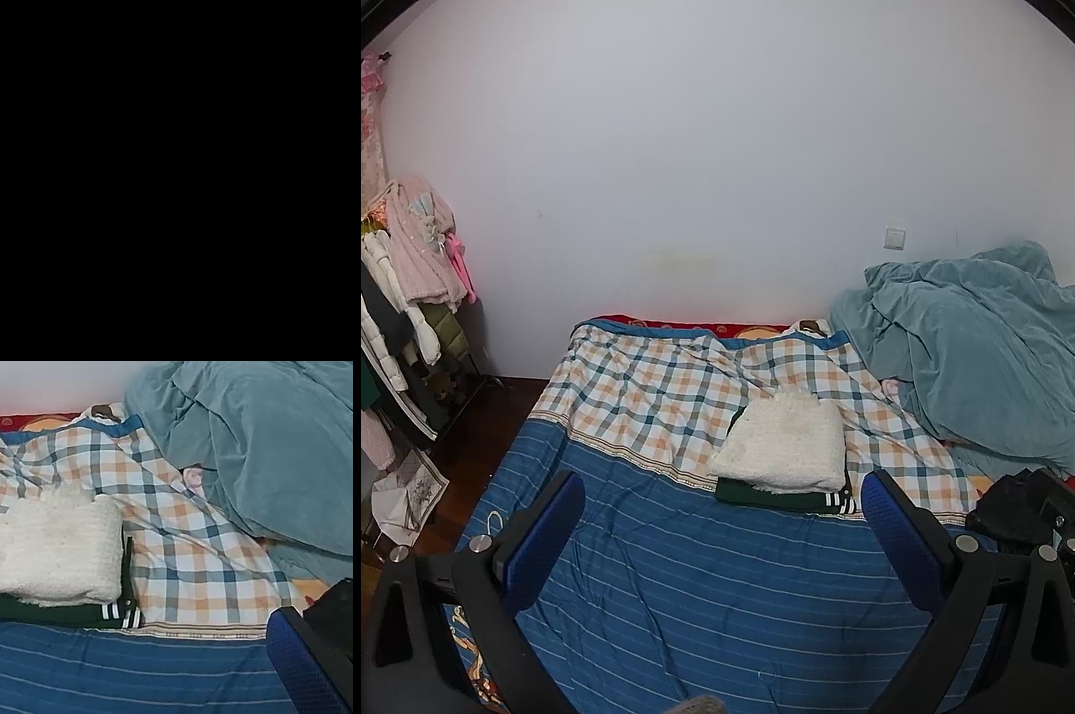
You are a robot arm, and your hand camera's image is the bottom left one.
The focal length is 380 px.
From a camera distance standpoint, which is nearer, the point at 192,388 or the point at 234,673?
the point at 234,673

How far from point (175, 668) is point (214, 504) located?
1.615 ft

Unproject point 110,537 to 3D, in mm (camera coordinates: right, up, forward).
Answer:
(-157, 0, 917)

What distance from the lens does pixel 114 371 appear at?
133.9cm

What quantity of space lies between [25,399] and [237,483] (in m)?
0.90

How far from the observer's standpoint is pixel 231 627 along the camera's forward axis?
877 millimetres

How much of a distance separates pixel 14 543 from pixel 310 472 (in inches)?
30.76

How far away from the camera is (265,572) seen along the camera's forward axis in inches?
38.74

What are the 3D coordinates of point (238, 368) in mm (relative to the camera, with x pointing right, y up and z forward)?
(189, 476, 1017)

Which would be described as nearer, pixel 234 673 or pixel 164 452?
pixel 234 673

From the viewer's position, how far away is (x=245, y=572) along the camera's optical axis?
0.97 m

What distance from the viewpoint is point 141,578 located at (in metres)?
0.92

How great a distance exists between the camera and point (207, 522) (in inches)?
41.36

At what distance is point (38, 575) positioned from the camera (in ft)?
2.77

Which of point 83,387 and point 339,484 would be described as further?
point 83,387

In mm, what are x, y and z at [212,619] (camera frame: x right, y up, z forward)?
(86, -191, 884)

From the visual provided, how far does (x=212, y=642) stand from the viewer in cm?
84.7

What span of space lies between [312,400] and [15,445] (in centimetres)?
92.8

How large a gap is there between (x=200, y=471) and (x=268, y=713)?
70.9cm

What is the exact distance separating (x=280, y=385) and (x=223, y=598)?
0.59 m

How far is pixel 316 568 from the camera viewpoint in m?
1.09
